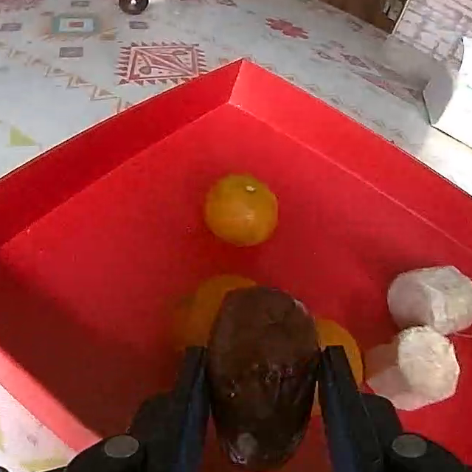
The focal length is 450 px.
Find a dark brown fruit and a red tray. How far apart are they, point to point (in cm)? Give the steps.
Dark brown fruit: at (265, 355), depth ~ 10.3 cm
Red tray: at (60, 274), depth ~ 16.4 cm
Offset in the image plane ~ 8.1 cm
Depth offset = 16.4 - 10.3 = 6.1 cm
Straight-line distance = sqrt(offset in the image plane**2 + depth offset**2) = sqrt(8.1**2 + 6.1**2) = 10.1 cm
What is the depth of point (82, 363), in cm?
14.3
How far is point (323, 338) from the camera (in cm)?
14.8
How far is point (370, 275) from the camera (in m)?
0.23
